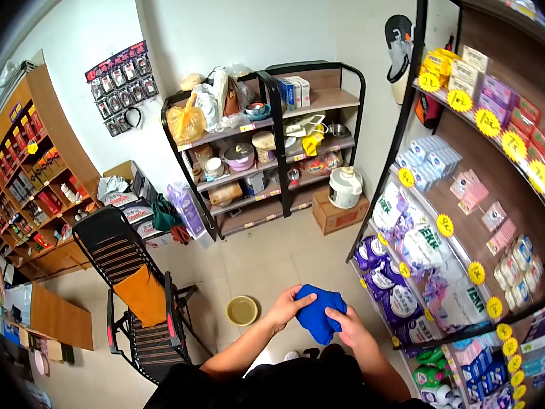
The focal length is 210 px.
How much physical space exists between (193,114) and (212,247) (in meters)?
1.30

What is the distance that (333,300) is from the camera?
17.65 inches

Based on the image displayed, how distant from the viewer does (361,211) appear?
182.8 centimetres

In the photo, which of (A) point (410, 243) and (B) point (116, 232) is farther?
(B) point (116, 232)

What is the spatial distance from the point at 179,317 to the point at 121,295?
47.9 centimetres

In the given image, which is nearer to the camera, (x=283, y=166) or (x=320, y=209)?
(x=283, y=166)

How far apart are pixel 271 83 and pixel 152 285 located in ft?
4.83

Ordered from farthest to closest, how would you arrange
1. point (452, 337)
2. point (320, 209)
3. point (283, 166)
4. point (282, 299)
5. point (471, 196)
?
point (320, 209), point (283, 166), point (452, 337), point (471, 196), point (282, 299)

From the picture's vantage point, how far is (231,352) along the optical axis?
1.233ft

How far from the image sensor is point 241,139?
58.46 inches

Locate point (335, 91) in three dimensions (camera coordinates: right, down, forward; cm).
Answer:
(52.1, -95.3, 152.3)

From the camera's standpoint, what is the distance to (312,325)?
1.396 feet

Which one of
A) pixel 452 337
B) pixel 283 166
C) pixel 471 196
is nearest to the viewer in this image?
pixel 471 196

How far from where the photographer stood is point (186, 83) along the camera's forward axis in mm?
1150

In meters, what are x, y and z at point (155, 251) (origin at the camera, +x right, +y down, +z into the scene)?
(-1.283, 0.508, 1.974)

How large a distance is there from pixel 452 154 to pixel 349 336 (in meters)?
0.88

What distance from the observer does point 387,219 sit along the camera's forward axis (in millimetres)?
987

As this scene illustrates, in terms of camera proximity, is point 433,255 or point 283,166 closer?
point 433,255

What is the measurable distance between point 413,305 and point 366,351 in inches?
43.56

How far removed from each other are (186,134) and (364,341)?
127.5 cm

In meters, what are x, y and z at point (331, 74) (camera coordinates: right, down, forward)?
(0.464, -1.052, 1.396)

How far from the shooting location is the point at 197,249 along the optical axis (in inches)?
77.76

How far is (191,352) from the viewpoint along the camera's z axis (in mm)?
1023
